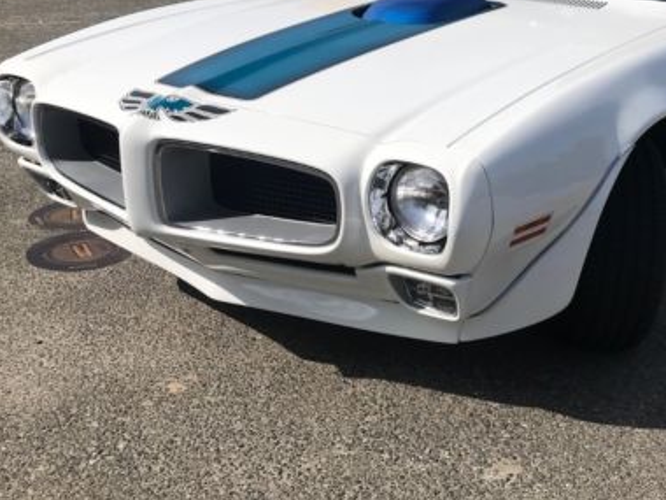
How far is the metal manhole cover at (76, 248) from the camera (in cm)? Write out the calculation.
Endpoints: (26, 260), (126, 252)
Actual size ≈ 38.0 cm
Size in the image = sqrt((126 - 26)^2 + (260 - 252)^2) = 100 px
Focal length ≈ 960 px
Distance = focal length * actual size / size in the image = 960 * 38.0 / 100 = 364.8 cm
